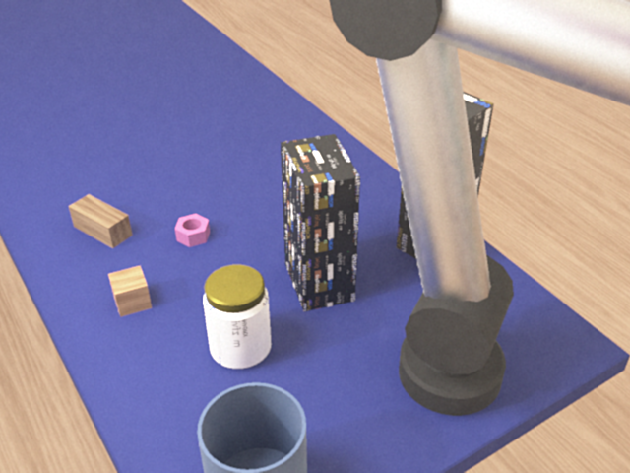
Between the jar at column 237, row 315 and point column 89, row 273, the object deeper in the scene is point column 89, row 273.
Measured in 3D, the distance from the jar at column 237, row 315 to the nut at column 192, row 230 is 26.5 cm.
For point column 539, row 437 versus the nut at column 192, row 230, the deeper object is point column 539, row 437.
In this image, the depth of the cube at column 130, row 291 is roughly 84.7 cm.
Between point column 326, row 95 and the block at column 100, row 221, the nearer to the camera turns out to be the block at column 100, row 221.
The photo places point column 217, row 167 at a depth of 110.1 cm.
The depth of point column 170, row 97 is 126.3 cm.
